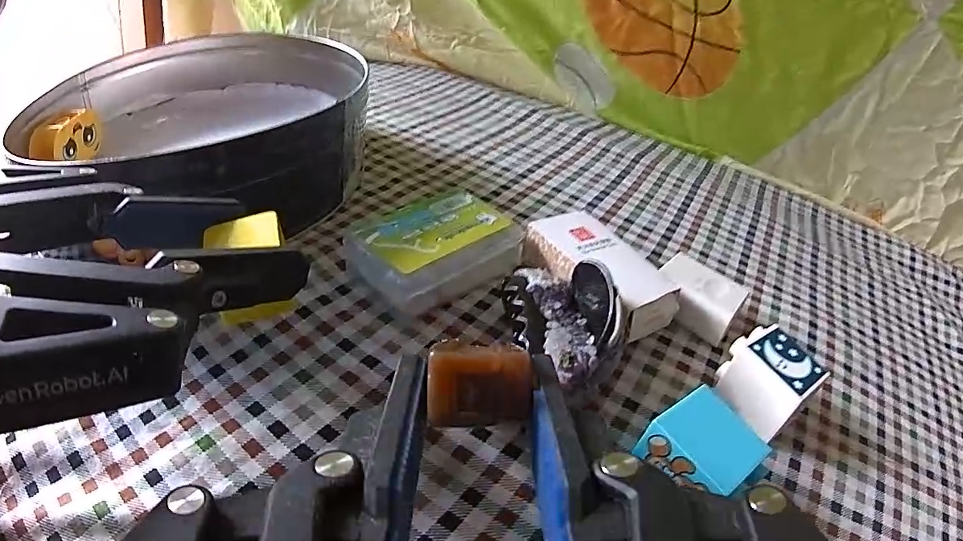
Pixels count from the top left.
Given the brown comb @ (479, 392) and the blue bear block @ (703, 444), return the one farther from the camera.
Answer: the blue bear block
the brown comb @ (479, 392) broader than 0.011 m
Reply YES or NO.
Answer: YES
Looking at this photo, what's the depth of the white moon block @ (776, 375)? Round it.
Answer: around 17 cm
